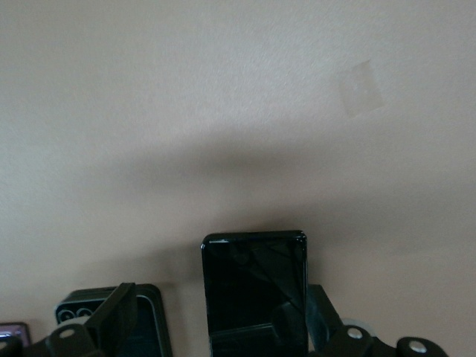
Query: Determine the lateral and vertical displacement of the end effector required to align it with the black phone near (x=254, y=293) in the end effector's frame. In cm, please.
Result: 1.9 centimeters right; 1.0 centimeters down
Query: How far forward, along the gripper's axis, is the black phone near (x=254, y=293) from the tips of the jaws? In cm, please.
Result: 1.8 centimeters
